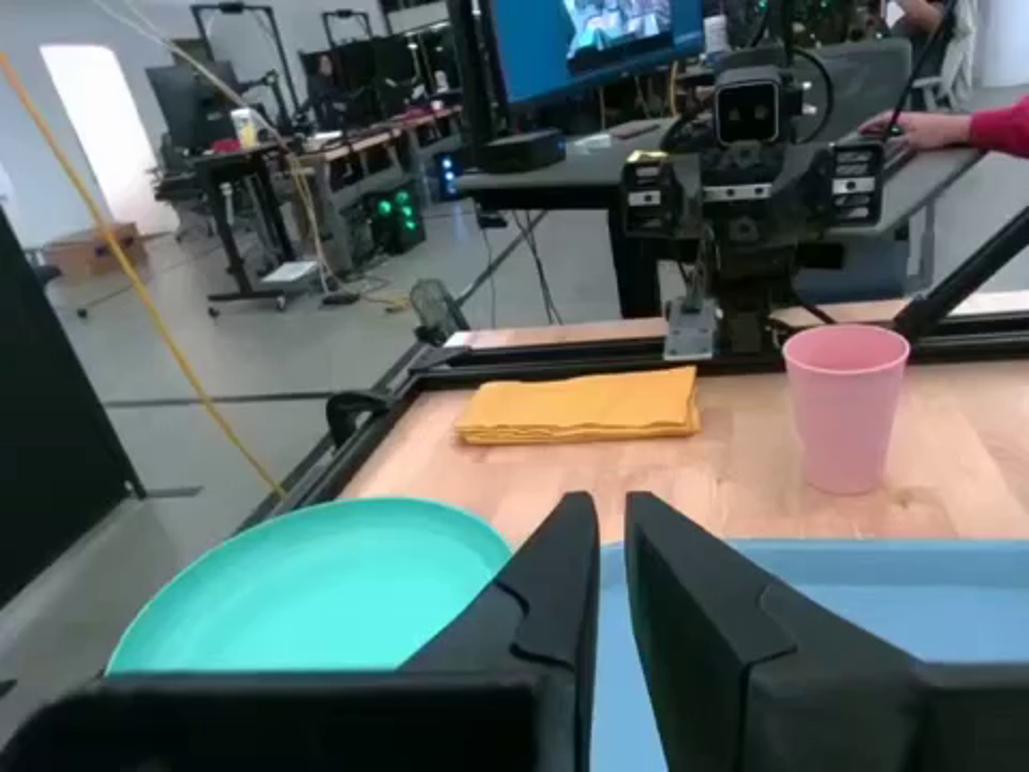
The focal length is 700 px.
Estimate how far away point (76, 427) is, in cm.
235.0
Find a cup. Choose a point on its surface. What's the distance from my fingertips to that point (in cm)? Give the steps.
Where the fingertips would meet: pixel (602, 515), depth ≈ 11.0 cm
Cup: pixel (843, 389), depth ≈ 46.1 cm
Ahead = object depth - fingertip depth = 46.1 - 11.0 = 35.1 cm
Right of the fingertips ≈ 19.4 cm
Down from the fingertips ≈ -2.2 cm
Total distance = √(ahead² + right² + down²) = √(35.1² + 19.4² + (-2.2)²) = 40.2 cm
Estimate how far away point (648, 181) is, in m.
0.53
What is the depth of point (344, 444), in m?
0.69
